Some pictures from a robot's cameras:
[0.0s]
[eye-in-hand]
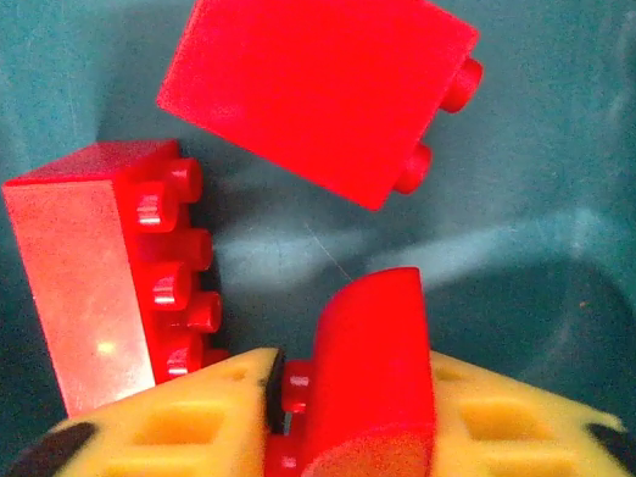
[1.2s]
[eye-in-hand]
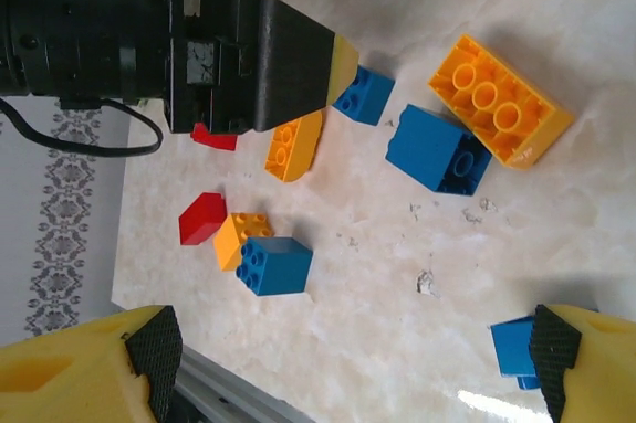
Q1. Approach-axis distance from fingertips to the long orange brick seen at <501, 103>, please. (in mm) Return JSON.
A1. {"value_mm": 117}

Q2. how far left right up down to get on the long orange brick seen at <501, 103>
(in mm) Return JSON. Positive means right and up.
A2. {"right_mm": 65, "up_mm": 12}

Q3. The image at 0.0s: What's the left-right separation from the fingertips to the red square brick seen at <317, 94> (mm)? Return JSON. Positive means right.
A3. {"right_mm": -4}

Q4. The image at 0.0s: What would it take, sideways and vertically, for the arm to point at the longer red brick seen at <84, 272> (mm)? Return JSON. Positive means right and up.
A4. {"right_mm": -45, "up_mm": 24}

